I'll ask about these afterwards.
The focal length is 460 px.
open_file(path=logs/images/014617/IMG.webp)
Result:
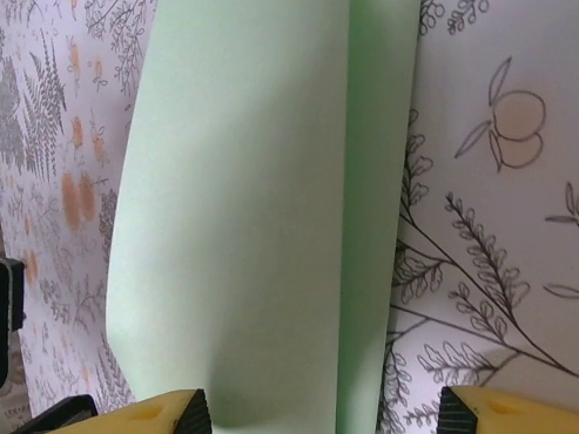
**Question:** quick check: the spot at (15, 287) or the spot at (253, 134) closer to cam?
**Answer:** The spot at (253, 134).

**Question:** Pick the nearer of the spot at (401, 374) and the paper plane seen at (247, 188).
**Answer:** The paper plane seen at (247, 188).

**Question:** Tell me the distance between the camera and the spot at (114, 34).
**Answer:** 22.3 centimetres.

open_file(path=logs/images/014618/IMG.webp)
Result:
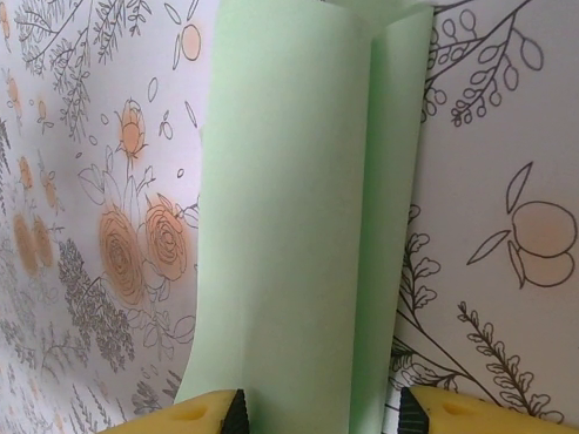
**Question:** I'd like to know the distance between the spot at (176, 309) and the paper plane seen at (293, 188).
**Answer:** 9.9 centimetres.

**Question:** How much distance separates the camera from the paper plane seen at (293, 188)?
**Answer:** 7.7 centimetres.

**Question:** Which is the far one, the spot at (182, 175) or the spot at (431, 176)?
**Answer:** The spot at (182, 175).

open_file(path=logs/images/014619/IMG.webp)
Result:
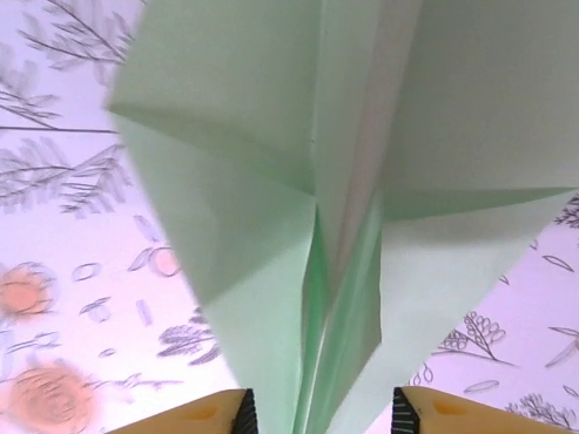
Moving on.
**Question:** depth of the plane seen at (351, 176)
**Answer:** 11.9 centimetres.

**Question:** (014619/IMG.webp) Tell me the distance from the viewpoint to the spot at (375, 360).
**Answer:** 13.8 centimetres.

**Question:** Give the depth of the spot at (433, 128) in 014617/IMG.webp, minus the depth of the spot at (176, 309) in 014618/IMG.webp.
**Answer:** -6.8 centimetres.

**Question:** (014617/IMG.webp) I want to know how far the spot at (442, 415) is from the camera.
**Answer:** 8.9 centimetres.

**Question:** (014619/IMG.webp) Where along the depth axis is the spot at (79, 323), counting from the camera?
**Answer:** 14.9 centimetres.

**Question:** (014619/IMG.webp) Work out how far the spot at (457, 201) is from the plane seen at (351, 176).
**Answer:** 3.1 centimetres.

